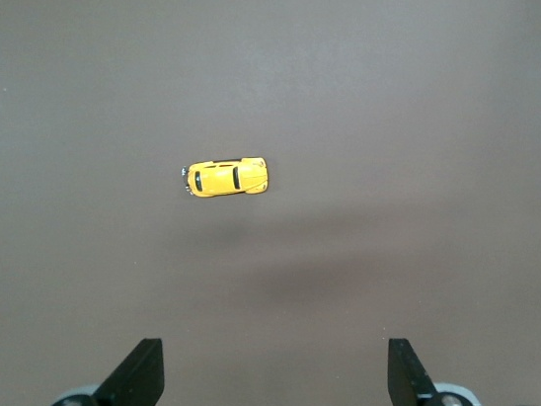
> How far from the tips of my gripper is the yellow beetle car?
I'd put it at 0.35 metres.
